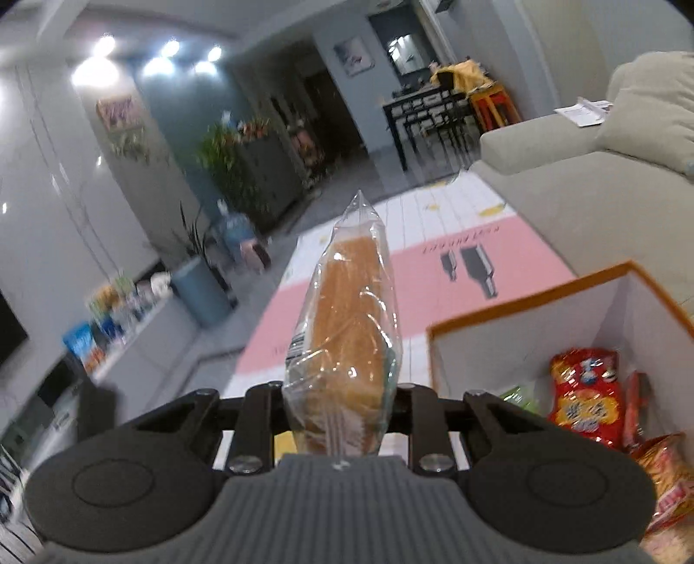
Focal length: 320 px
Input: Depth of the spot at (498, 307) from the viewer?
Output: Roughly 24.8 centimeters.
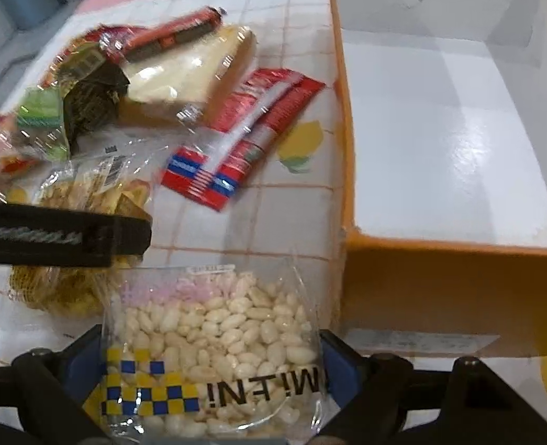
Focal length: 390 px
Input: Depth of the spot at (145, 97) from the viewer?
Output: Roughly 26.8 centimeters.
